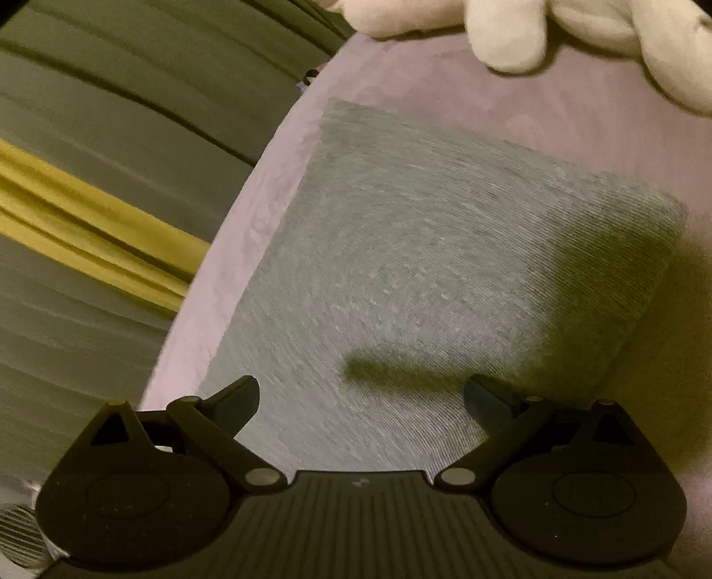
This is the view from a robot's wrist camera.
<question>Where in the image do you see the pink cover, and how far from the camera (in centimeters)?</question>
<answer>(578, 111), 13.3 centimetres</answer>
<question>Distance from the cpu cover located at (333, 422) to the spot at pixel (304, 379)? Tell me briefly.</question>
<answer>The camera can't see the cpu cover from here.</answer>
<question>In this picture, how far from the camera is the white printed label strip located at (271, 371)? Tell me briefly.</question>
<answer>I can't see the white printed label strip here.</answer>
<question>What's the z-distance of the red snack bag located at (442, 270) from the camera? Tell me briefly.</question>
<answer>I can't spot any red snack bag.</answer>
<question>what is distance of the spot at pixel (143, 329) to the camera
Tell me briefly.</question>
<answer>Seen from the camera, the spot at pixel (143, 329) lies at a depth of 113.4 centimetres.</answer>
